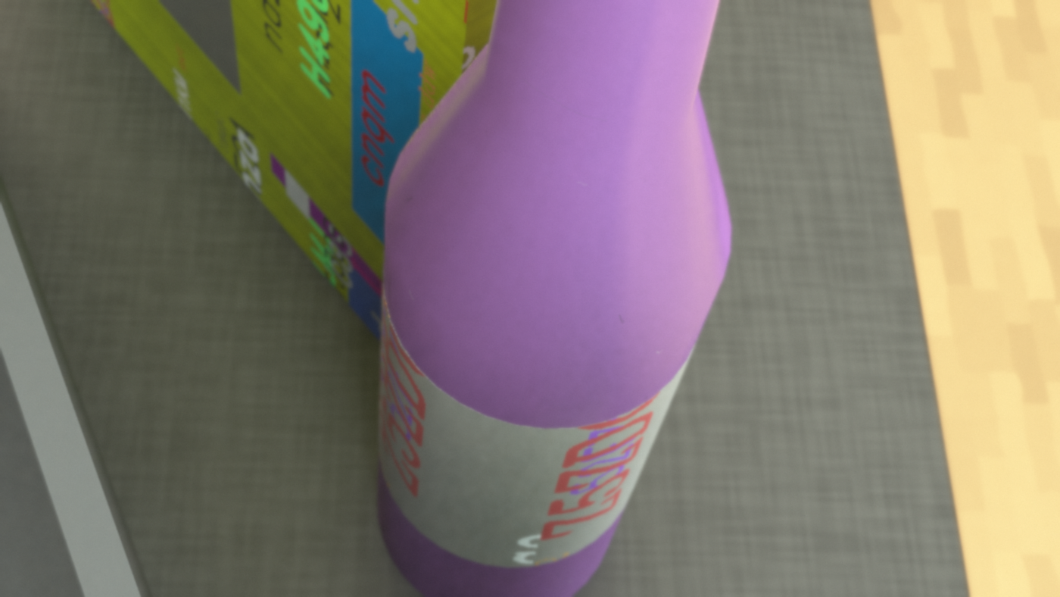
- How far apart, point to point, are the surface at (453, 583) and the surface at (964, 123)?
- roughly 1085 mm
- Give me the depth of the surface at (391, 110).
- roughly 305 mm
- Where along the depth axis is the surface at (371, 39), counting from the camera?
- roughly 294 mm
- Looking at this photo, is the surface at (453, 583) or the surface at (559, 29) farther from where the picture was taken?
- the surface at (453, 583)
- Which is nearer in depth, the surface at (711, 114) or the surface at (964, 123)?
- the surface at (711, 114)
